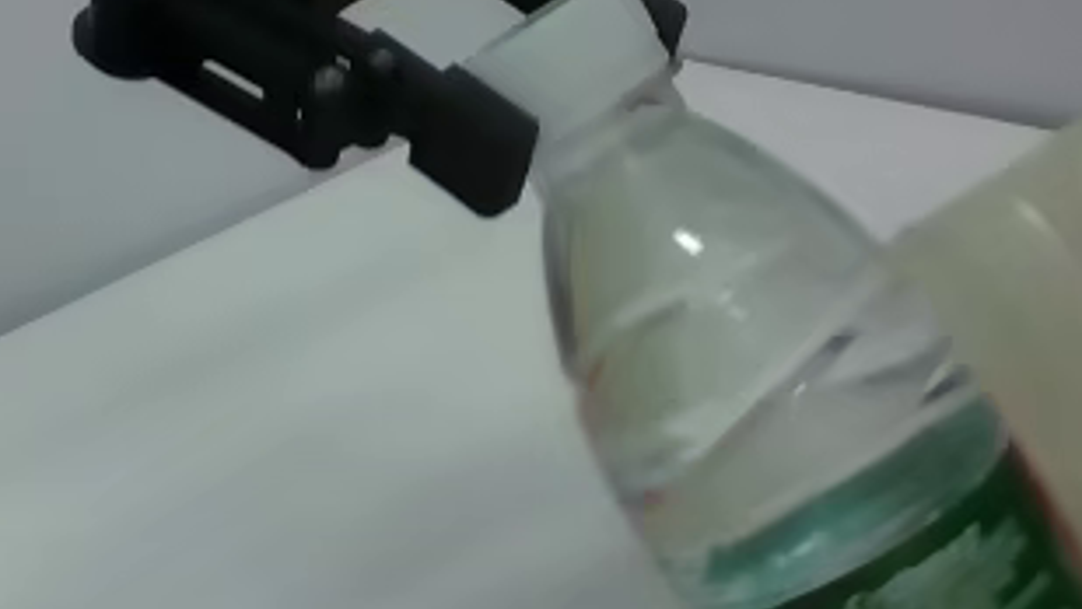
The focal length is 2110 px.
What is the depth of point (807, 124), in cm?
79.4
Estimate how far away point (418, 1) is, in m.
0.934
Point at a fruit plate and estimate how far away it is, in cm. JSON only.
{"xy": [1052, 264], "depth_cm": 53.1}
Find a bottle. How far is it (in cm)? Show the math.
Pixel: (817, 474)
Opposite edges: (688, 605), (988, 411)
Apparent size = √((988 − 688)² + (605 − 411)²) = 357 px
True size ≈ 5.6 cm
Depth = focal length × true size / apparent size = 2110 × 5.6 / 357 = 33.1 cm
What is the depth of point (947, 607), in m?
0.323
